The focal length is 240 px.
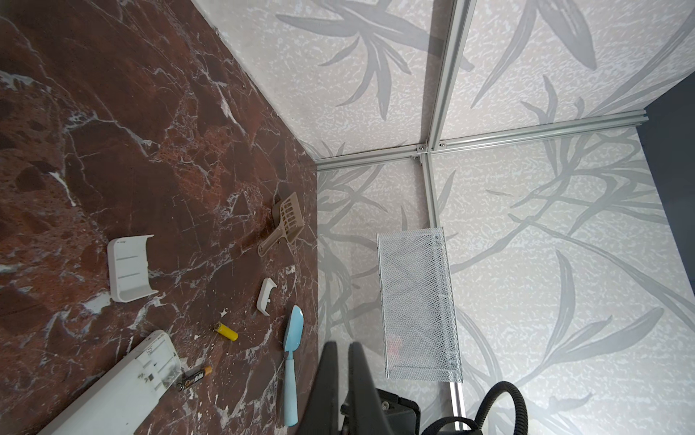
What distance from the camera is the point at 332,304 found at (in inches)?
30.52

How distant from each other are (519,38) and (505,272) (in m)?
0.531

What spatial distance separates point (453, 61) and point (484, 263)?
1.678 feet

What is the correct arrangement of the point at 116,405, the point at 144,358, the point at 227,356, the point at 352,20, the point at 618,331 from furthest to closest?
the point at 618,331, the point at 352,20, the point at 227,356, the point at 144,358, the point at 116,405

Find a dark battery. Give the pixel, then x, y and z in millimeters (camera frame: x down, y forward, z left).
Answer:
(194, 376), at (174, 284, 178)

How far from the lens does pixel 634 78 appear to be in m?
0.575

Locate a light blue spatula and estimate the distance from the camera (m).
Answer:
(293, 339), 0.525 m

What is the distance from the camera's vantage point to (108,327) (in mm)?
214

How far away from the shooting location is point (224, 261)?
36.2 cm

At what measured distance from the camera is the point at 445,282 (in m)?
0.654

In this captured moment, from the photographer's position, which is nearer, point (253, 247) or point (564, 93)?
point (253, 247)

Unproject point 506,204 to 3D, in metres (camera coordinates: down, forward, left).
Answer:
(-0.035, 0.729, -0.480)

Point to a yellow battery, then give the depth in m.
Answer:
[225,331], 0.338 m

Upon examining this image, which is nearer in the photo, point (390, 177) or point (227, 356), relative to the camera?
point (227, 356)

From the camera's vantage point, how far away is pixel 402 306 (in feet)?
2.249

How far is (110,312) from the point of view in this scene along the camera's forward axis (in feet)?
0.707

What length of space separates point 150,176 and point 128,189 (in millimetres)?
27

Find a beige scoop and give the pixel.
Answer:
(288,218)

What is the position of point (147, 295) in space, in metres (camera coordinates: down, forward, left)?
(0.071, 0.237, 0.194)

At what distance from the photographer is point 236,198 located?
1.311ft

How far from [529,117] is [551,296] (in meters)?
0.468
